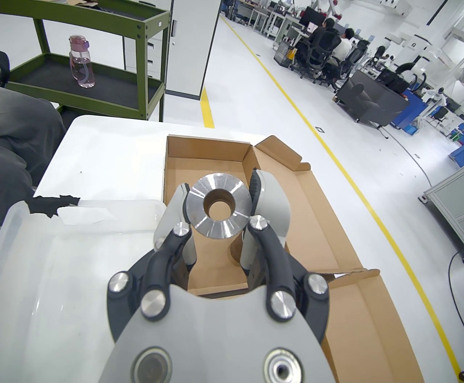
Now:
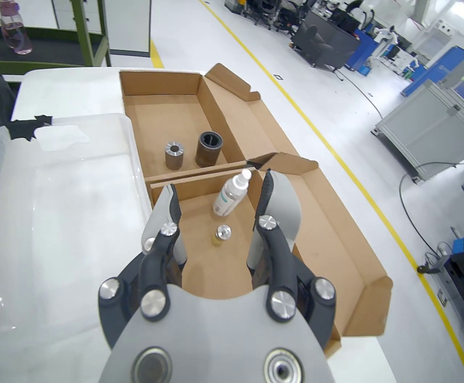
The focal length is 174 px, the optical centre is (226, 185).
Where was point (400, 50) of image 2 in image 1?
[448, 111]
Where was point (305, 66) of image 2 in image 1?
[348, 121]
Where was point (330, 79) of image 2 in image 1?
[374, 136]
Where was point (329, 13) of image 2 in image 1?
[376, 72]
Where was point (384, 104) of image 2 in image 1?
[431, 167]
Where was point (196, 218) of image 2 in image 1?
hidden
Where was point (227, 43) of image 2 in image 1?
[273, 93]
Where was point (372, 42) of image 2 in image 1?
[421, 104]
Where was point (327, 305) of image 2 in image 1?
on the gripper
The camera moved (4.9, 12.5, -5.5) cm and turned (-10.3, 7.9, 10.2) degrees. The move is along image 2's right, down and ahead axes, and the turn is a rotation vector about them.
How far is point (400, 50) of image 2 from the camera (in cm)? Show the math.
Match in image 1: (448, 111)
Lens distortion: too large to triangulate
Depth by eye ≈ 534.3 cm
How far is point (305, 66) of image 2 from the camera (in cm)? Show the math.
Match in image 1: (348, 121)
Lens distortion: too large to triangulate
Depth by eye ≈ 290.8 cm
